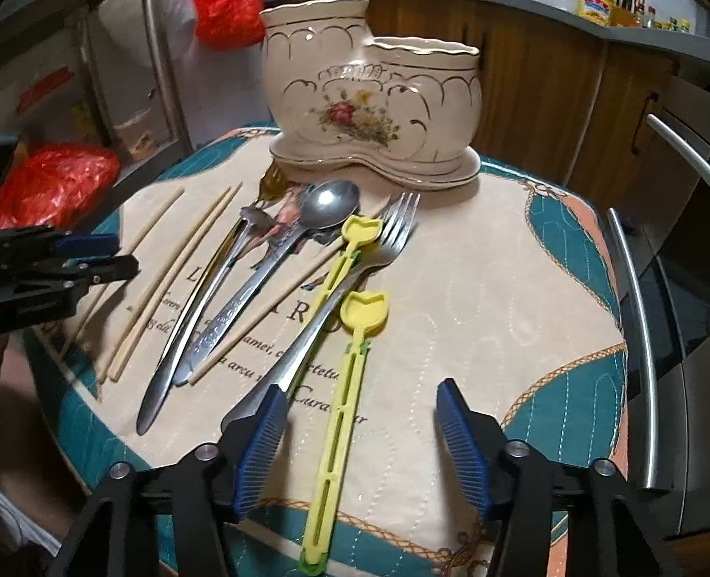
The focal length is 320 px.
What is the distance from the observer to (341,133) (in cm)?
22.6

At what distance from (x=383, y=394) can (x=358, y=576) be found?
0.267 ft

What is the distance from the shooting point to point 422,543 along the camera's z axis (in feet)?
0.296

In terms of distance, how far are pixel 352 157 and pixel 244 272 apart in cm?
12.6

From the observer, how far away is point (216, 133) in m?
0.983

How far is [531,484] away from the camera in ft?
0.188

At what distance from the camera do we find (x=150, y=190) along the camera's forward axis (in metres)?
0.269

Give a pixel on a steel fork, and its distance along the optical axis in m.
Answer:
(342, 289), 0.167 m

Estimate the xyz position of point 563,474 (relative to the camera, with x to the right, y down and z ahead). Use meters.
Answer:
(0.058, 0.050, 0.063)

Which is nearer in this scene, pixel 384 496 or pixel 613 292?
pixel 384 496

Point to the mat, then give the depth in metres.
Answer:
[542,257], 0.191 metres

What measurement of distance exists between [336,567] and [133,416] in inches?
4.89

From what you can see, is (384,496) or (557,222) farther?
(557,222)

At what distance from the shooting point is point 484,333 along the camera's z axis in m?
0.155

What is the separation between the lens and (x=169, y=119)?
0.467 m

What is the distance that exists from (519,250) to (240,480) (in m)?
0.207

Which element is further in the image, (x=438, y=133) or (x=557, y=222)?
(x=557, y=222)

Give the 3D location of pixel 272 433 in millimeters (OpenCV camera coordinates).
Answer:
(-29, 49, 97)

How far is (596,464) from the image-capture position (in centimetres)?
5.8

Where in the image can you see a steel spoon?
(280, 248)

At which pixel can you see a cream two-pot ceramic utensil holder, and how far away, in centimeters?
[368,98], 18.9 centimeters

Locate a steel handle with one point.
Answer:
[645, 342]
